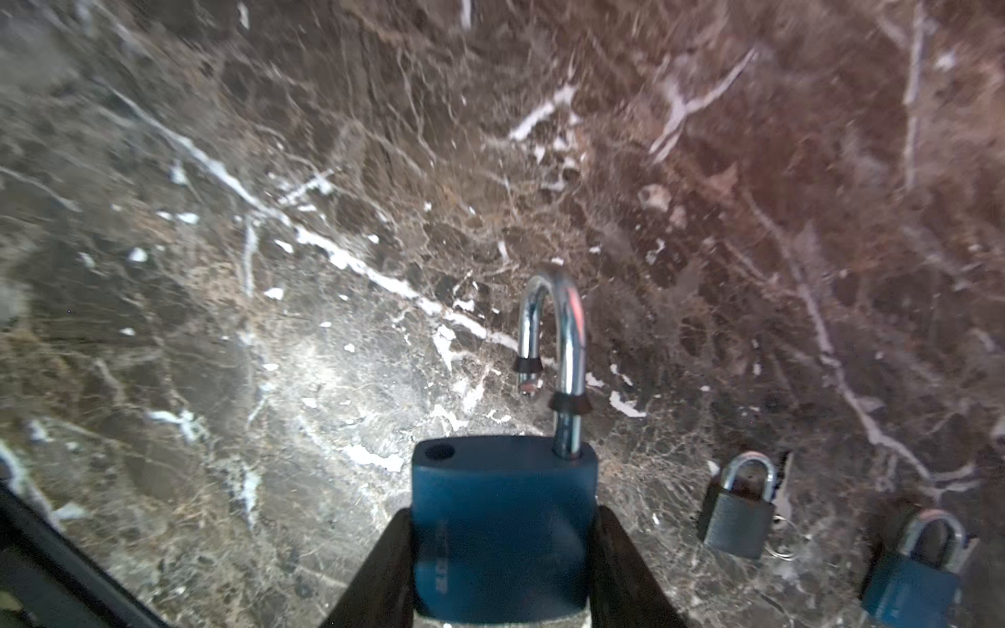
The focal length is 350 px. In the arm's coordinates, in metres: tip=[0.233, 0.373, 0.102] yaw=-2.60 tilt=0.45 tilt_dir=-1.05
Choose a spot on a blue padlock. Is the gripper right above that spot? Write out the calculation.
Blue padlock: at (499, 484)
Going straight down, the gripper lands at: (494, 526)
Gap right in the picture ≈ 0.001 m
Gap up in the picture ≈ 0.018 m
Picture right, in the arm's axes = (cos(yaw), sin(yaw)) = (cos(-2.60), sin(-2.60)) = (-0.857, -0.516)
Picture up, in the arm's axes = (-sin(yaw), cos(yaw)) = (0.516, -0.857)
Move = gap right × picture right + gap up × picture up = 0.001 × (-0.857, -0.516) + 0.018 × (0.516, -0.857) = (0.008, -0.016) m
Goal = tip + move = (0.233, 0.373) + (0.008, -0.016) = (0.241, 0.357) m
Length of the move = √(0.008² + (-0.016)²) = 0.018 m
Lined up (within 0.02 m)? 0.018 < 0.02, so yes
